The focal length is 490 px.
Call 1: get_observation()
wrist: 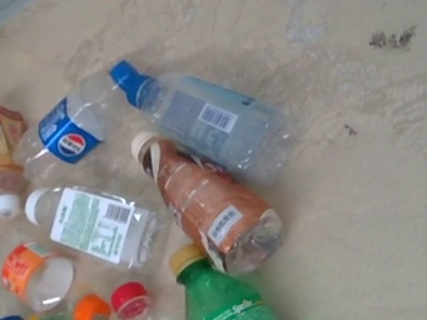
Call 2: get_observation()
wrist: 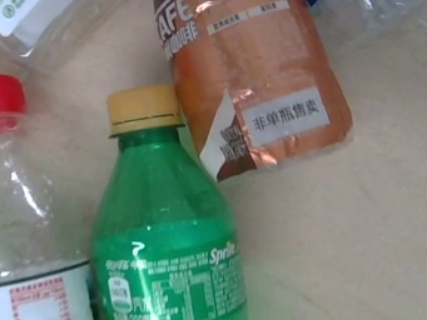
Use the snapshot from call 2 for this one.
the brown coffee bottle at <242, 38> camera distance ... 0.178 m
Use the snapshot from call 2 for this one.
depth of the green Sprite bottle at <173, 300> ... 0.181 m
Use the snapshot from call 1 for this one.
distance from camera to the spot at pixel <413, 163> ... 0.363 m
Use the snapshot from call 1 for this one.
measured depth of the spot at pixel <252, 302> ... 0.346 m
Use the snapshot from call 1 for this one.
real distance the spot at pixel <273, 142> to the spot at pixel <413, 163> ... 0.095 m
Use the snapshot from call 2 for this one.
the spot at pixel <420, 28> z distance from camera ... 0.240 m
